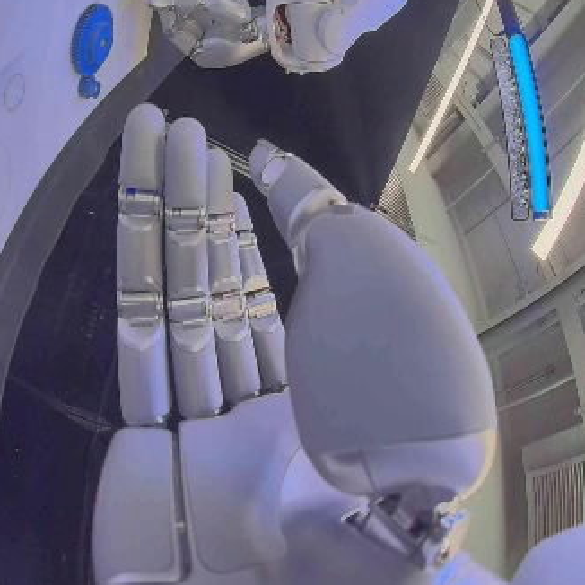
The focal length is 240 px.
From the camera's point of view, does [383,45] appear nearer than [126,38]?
No

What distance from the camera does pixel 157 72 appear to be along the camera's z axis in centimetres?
34.9

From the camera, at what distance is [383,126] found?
112.5 centimetres

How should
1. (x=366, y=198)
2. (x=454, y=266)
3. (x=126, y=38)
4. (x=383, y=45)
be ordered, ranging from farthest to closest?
(x=454, y=266)
(x=366, y=198)
(x=383, y=45)
(x=126, y=38)

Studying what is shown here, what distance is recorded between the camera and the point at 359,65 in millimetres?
909

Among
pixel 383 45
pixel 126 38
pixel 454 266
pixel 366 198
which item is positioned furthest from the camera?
pixel 454 266

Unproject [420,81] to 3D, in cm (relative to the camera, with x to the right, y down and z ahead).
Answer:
(71.6, -91.9, 100.5)

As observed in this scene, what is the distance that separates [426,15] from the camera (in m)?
0.787

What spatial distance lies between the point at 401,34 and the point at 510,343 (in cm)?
192.8

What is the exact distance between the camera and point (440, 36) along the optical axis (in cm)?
86.0

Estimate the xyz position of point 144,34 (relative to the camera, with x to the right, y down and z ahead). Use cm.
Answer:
(-23.3, -29.8, 23.7)

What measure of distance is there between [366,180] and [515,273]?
197.4 cm

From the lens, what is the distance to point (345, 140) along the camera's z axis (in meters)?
1.131

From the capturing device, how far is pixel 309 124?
104.9 centimetres

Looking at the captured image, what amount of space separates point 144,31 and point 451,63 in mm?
3792

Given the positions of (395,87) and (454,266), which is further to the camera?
(454,266)

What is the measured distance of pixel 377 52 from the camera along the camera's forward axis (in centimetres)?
88.3

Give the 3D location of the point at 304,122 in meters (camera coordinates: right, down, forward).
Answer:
(0.052, -0.650, 1.039)

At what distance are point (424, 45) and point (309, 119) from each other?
2.458 feet

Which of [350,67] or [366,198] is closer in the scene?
[350,67]

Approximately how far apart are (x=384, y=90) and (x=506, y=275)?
212.0cm

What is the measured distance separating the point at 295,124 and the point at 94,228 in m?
0.921

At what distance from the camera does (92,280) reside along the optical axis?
2.042 ft
